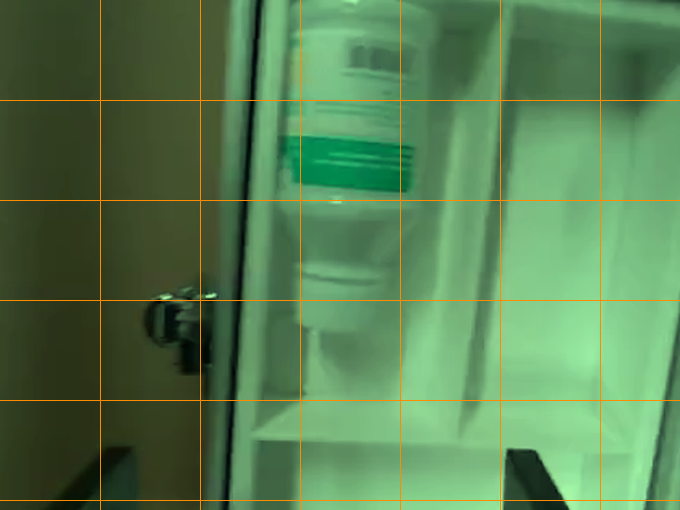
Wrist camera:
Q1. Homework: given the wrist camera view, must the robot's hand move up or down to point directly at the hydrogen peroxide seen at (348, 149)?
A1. up

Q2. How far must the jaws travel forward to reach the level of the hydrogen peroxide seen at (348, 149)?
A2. 0.032 m

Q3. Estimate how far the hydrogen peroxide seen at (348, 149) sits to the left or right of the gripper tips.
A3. right 0.005 m

